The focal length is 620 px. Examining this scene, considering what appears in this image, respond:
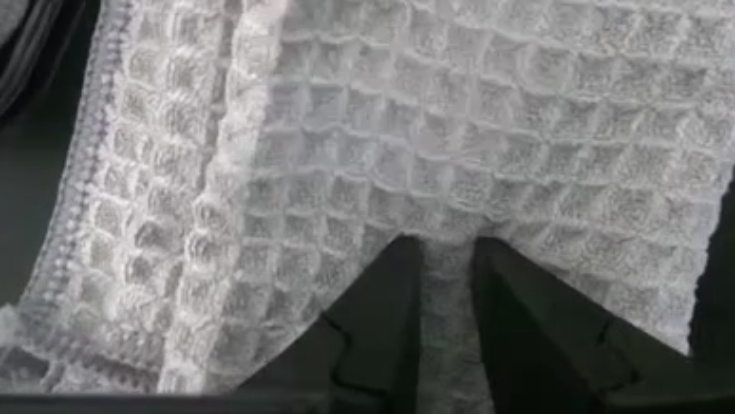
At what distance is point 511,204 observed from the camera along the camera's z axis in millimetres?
103

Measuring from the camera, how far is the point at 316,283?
107 mm

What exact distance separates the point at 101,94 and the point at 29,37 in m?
0.021

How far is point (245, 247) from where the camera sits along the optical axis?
0.105 m

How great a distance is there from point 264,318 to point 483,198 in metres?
0.042

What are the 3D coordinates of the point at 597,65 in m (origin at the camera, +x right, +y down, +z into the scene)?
(0.038, -0.023, 0.097)

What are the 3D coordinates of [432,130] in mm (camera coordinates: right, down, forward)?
(11, -13, 102)

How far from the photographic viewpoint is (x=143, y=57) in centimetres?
10.6

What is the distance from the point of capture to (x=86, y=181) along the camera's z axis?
0.360ft

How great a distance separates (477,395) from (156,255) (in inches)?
2.39

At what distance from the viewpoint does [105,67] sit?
10.6cm

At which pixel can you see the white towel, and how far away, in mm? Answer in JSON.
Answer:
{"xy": [435, 226], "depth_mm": 105}

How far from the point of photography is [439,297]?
10.5 cm

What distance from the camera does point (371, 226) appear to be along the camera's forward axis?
0.106 metres
